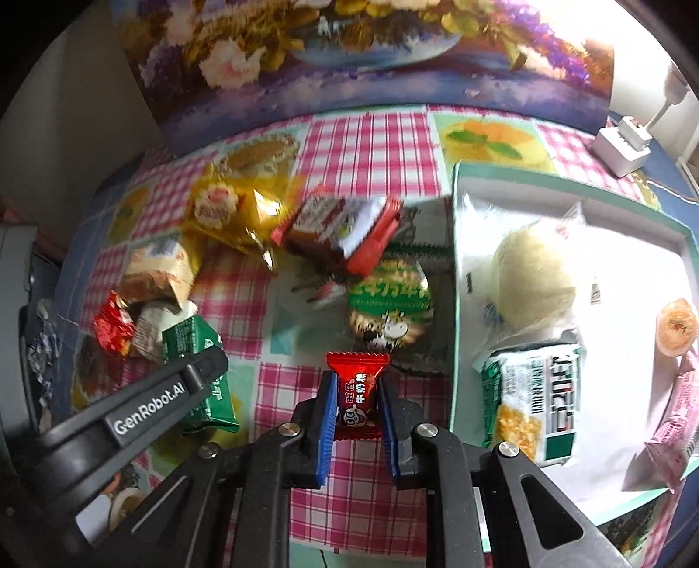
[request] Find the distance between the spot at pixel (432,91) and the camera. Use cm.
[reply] 20.1 centimetres
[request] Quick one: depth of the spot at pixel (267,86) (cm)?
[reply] 21.0 centimetres
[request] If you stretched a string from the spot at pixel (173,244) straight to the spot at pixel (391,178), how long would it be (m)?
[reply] 0.184 metres
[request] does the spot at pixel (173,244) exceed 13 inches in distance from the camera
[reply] Nope
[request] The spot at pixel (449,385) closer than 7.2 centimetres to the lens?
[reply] Nope
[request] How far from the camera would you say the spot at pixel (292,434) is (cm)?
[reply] 7.6 centimetres
